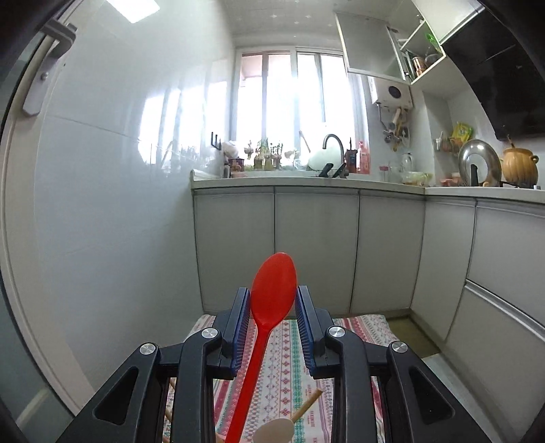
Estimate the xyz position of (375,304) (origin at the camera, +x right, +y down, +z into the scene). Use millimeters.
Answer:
(567, 360, 1036)

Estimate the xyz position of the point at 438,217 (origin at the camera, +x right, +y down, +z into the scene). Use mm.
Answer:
(814, -111, 800)

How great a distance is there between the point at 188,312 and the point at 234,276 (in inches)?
11.69

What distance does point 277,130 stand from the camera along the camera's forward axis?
1.554m

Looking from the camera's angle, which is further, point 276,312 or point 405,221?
point 405,221

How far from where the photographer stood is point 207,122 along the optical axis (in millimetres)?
1064

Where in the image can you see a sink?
(332,170)

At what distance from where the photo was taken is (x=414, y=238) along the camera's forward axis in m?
0.950

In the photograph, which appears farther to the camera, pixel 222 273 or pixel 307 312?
pixel 222 273

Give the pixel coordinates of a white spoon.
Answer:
(274, 431)

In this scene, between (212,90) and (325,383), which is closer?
(325,383)

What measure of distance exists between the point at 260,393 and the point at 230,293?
29.50 inches

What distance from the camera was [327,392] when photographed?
1.099ft

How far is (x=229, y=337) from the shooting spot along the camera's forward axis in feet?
0.261

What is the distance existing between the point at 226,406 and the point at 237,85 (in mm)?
2037

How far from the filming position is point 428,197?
87.9 centimetres

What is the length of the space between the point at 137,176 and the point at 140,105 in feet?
0.807

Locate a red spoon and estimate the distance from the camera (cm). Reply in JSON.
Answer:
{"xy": [271, 296], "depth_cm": 11.8}

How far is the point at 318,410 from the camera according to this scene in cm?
29.1

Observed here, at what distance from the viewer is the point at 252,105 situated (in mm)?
1524
